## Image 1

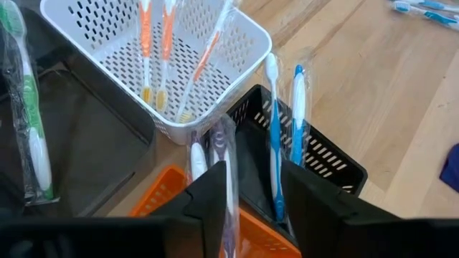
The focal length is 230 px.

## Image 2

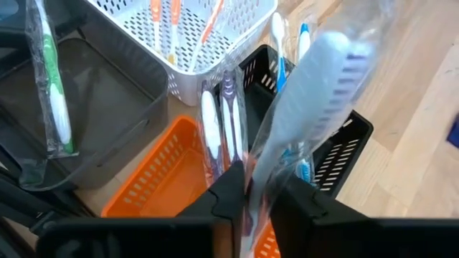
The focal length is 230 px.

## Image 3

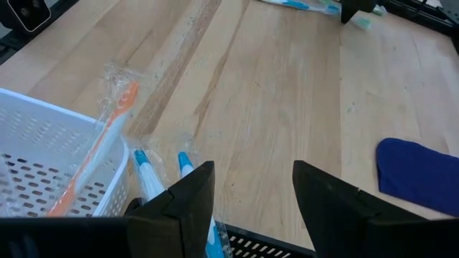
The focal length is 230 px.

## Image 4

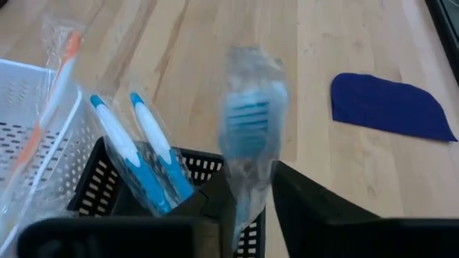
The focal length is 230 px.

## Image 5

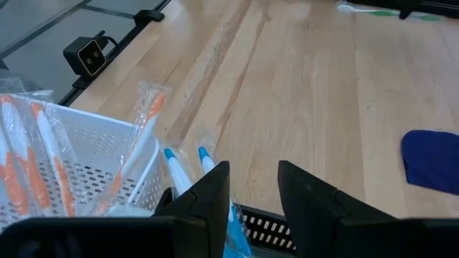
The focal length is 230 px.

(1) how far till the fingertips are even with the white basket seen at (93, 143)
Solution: 13.2 centimeters
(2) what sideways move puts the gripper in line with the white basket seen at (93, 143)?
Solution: left: 15.9 centimeters
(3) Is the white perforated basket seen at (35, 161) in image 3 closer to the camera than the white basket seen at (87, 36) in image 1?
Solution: yep
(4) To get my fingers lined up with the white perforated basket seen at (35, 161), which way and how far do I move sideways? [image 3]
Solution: left: 19.3 centimeters
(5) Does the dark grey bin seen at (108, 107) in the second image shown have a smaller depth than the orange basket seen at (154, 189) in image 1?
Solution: nope
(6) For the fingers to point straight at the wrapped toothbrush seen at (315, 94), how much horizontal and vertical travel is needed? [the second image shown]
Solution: right: 1.2 centimeters, up: 4.3 centimeters
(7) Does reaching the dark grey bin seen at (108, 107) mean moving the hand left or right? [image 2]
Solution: left
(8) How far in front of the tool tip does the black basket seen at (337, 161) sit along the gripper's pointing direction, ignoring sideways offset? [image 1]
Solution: 13.0 centimeters
